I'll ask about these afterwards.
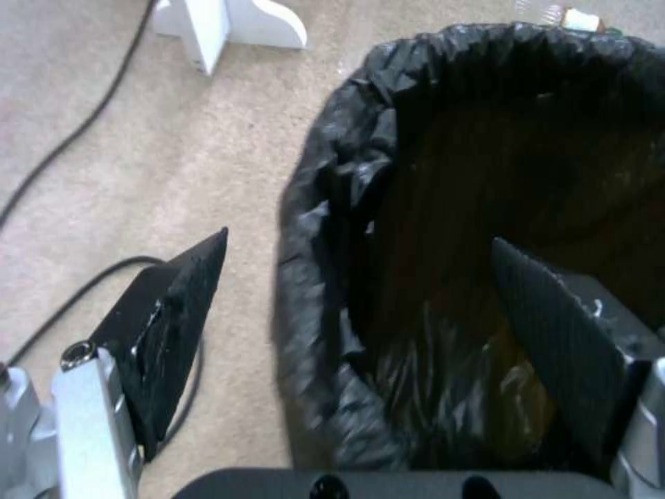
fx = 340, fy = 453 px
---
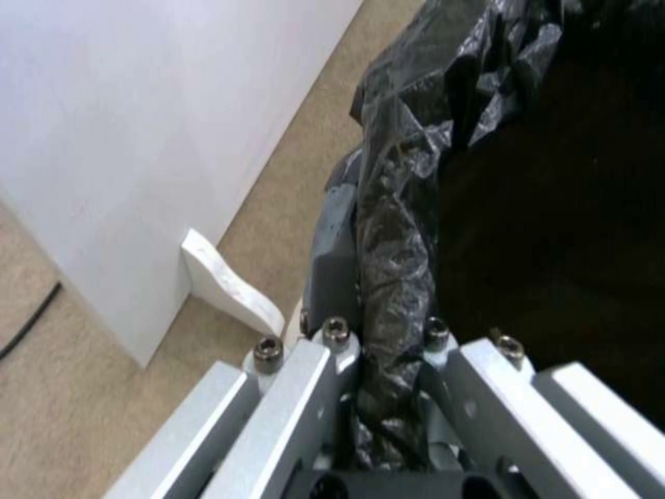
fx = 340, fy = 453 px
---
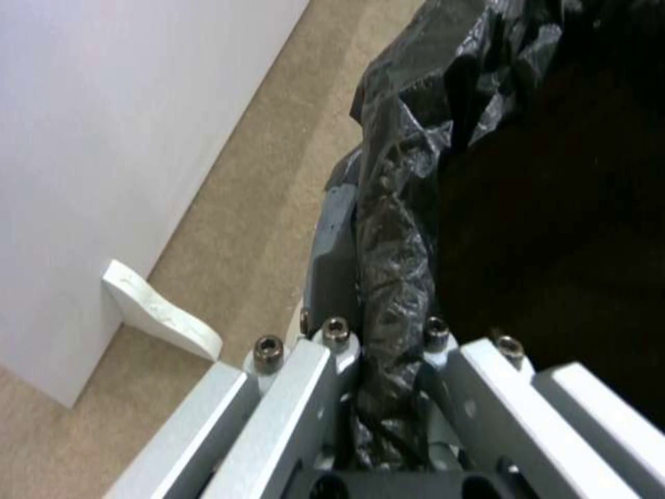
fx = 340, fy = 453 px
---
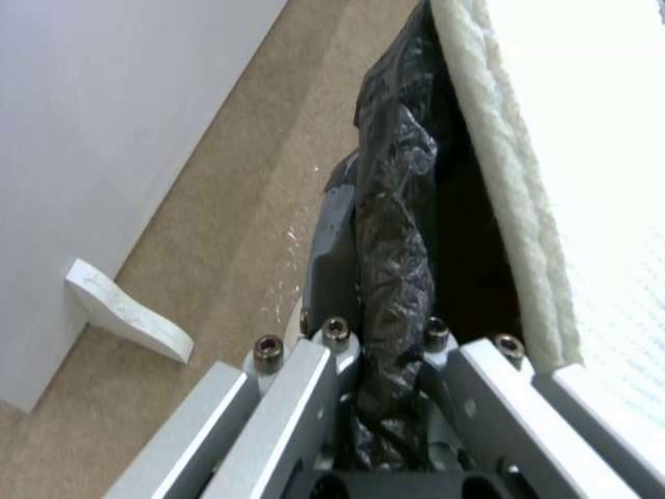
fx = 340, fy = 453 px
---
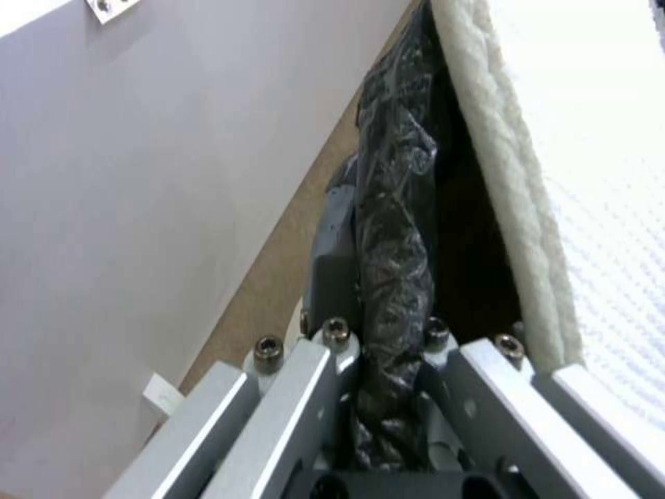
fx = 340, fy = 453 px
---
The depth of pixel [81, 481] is 351 mm.
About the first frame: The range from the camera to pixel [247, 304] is 437 mm.
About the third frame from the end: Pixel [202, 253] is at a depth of 558 mm.
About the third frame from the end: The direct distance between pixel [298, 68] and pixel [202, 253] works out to 413 mm.
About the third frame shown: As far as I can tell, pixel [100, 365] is 465 mm from the camera.
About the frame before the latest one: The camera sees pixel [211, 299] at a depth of 528 mm.
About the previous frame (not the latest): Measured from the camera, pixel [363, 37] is 914 mm away.
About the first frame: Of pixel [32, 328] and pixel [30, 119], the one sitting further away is pixel [30, 119].
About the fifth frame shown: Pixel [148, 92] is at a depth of 268 mm.
